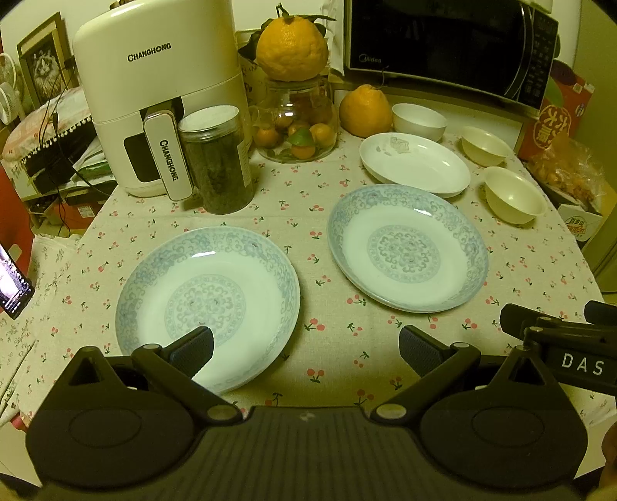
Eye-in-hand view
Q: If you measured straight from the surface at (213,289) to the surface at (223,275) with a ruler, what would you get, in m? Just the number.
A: 0.018
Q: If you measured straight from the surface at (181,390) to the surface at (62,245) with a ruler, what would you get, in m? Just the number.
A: 0.490
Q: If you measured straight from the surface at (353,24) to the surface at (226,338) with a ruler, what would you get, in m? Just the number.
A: 0.499
